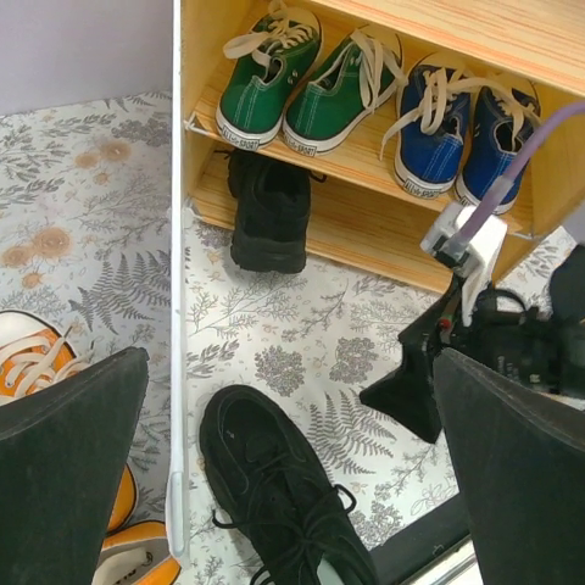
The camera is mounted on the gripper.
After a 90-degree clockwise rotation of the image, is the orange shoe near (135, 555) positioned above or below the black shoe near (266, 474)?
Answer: above
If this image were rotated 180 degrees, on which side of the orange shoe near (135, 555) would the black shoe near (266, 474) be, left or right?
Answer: left
